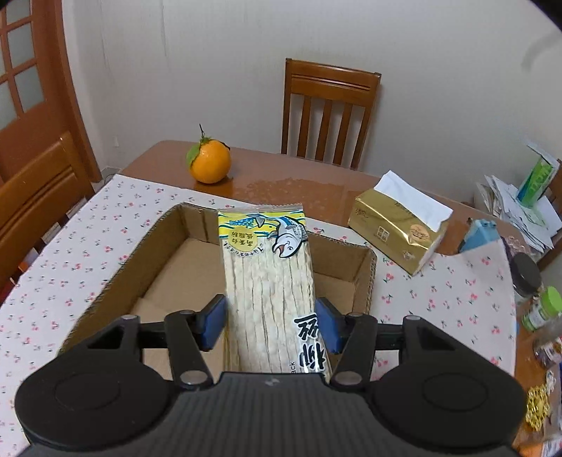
In the comparison between the point at x=380, y=282 and the point at x=386, y=339, the closer to the camera is the point at x=386, y=339.
How much farther the point at x=138, y=109 is than the point at x=226, y=304 from the camera: 1.155 meters.
The camera depth at the point at x=190, y=281 is 0.309 meters.
